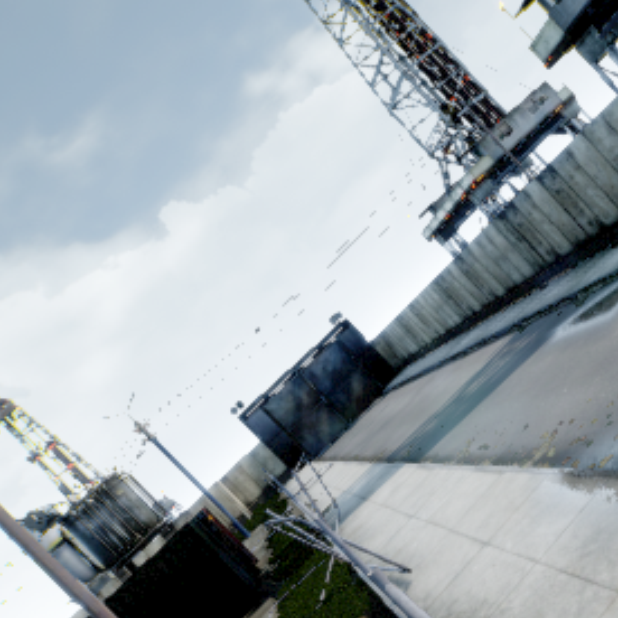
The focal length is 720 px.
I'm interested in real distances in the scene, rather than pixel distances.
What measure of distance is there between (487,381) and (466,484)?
30.7ft

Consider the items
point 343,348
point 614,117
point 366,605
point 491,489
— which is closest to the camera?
point 491,489

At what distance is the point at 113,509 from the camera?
29.8 m

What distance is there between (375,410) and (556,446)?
1448 inches

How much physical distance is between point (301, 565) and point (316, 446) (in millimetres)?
35001

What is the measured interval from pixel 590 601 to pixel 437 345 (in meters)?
40.8

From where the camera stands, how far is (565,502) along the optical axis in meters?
8.37

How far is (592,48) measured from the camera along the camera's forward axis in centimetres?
2516

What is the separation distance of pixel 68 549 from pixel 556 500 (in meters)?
64.8

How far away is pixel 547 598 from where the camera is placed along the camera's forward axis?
6741 mm

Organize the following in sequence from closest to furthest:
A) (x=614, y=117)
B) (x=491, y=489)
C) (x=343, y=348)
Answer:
(x=491, y=489) → (x=614, y=117) → (x=343, y=348)

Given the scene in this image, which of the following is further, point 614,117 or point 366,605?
point 614,117

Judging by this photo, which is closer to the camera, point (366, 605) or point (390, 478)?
point (366, 605)

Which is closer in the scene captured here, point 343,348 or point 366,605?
point 366,605

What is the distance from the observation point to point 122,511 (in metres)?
29.8

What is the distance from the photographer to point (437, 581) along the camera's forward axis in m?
9.79

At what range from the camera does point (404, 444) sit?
2468 centimetres

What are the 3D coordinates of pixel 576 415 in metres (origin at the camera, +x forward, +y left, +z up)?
(11.60, -4.61, -1.84)

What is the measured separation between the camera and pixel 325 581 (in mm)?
15460

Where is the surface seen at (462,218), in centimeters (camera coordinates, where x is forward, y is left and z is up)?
(5645, -1249, 711)

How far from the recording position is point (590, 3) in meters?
22.1

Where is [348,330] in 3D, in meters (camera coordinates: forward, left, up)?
(56.63, -3.43, -1.83)

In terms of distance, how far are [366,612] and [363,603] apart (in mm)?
297
